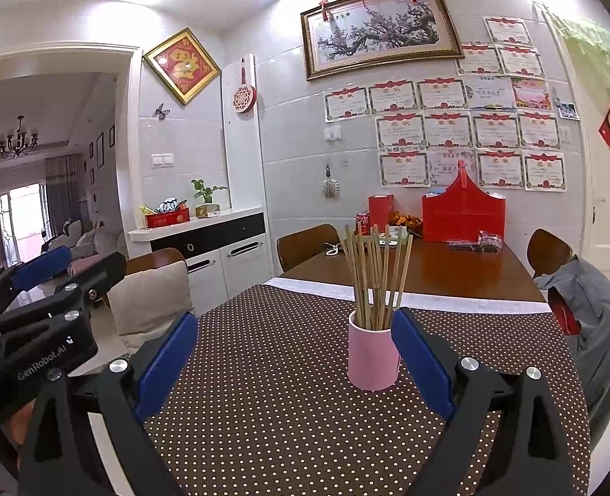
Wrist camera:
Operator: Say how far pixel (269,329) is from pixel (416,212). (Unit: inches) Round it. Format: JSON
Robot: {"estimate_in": 43}
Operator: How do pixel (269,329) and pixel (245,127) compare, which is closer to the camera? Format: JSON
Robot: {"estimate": "pixel (269,329)"}
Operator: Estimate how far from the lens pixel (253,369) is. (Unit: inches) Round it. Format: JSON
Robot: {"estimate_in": 16}
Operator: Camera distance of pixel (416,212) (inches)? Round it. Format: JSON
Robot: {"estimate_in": 51}
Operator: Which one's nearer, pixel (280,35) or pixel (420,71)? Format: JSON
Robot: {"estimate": "pixel (420,71)"}
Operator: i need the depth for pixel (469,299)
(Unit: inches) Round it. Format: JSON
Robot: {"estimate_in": 21}
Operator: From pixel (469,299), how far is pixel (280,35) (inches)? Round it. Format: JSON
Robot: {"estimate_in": 76}
